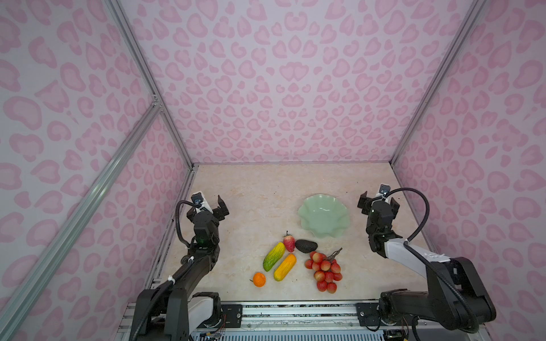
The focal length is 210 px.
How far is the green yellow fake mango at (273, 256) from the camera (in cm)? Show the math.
Endpoints: (262, 267), (284, 245)
Real size ≈ 12.0 cm
Size in pixels = √((284 - 262)² + (267 - 245)²) = 31 px
Distance = focal length × real size / size in pixels = 210 × 12.0 / 31 = 81.3 cm
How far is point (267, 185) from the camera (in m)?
1.14
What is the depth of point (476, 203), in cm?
76.6
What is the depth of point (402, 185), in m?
1.19
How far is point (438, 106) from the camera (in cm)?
92.2
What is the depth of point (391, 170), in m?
1.22
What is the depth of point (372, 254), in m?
0.89
